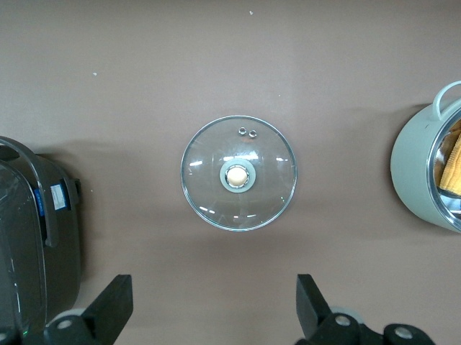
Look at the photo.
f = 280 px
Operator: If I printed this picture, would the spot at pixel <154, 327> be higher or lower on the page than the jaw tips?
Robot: Lower.
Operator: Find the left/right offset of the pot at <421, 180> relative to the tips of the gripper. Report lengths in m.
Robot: Right by 0.319 metres.
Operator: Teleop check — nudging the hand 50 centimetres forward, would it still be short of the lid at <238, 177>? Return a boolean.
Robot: False
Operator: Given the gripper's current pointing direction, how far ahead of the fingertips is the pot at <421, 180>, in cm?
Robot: 29.4 centimetres.
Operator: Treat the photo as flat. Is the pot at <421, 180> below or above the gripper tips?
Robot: Above.
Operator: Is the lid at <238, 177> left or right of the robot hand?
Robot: Right.
